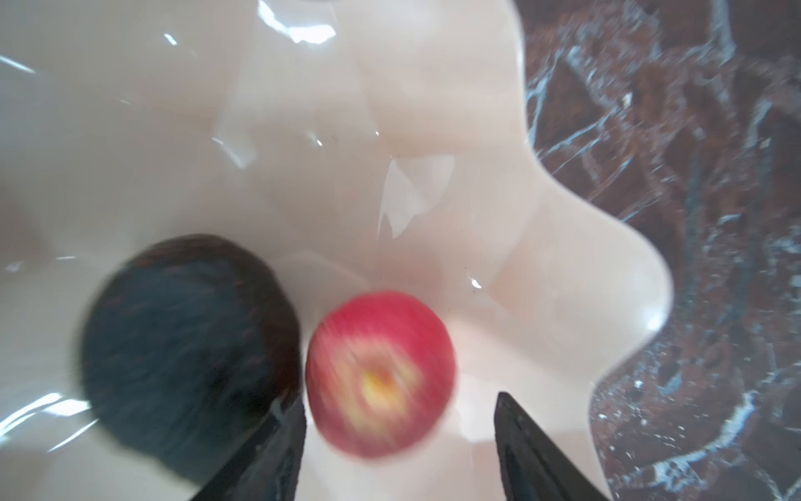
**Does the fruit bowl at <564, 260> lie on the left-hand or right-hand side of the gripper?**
Right.

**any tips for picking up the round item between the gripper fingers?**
Close the fingers gently around its sides so it doesn't bruise or slip, then lift straight up.

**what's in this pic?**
A close-up of a shiny cream-colored wavy-edged bowl holding a round pinkish-red fruit-like item and a dark, rough, rounded item, with gripper fingertips at the bottom.

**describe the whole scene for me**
A glossy cream bowl with a wavy rim sits on a dark reddish-brown surface with pale marble-like veins. Inside are a round pinkish-red object with a yellowish spot and a dark, bumpy, rounded object beside it. Two black gripper fingertips reach in from the bottom edge, on either side of the pinkish-red one.

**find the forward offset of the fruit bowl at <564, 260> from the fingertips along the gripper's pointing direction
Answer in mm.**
~26 millimetres.

